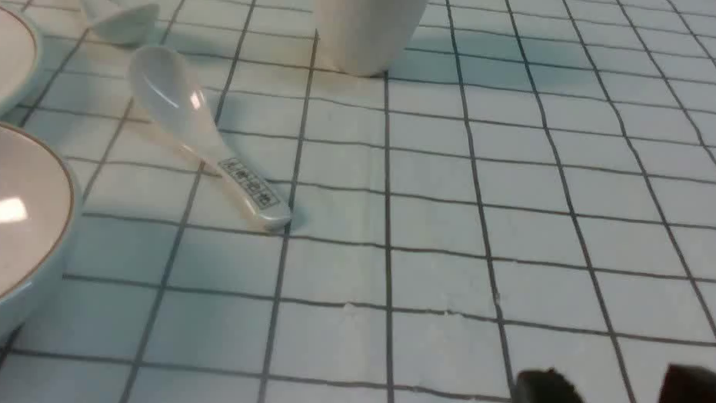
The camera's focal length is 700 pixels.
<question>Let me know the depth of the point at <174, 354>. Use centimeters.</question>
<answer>Approximately 26.9 centimeters.</answer>
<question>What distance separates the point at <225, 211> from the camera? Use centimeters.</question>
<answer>Approximately 33.8 centimeters.</answer>
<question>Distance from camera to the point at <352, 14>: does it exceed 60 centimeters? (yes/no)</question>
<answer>No.</answer>
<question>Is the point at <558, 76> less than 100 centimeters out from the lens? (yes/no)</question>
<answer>Yes.</answer>
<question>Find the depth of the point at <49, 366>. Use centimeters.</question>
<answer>Approximately 25.9 centimeters.</answer>
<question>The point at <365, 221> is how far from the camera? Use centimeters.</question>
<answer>Approximately 34.5 centimeters.</answer>
